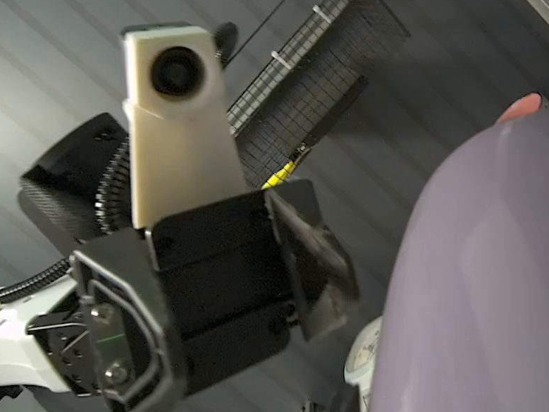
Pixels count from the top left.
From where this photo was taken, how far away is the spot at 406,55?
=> The depth is 706 millimeters.
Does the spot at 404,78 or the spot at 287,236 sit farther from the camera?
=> Farther: the spot at 404,78
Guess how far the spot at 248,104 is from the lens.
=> Maybe 726 millimeters.
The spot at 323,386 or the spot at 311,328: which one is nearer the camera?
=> The spot at 311,328, I think.
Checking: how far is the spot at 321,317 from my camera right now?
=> 192 millimeters, roughly.
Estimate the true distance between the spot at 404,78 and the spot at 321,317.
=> Approximately 599 millimeters.
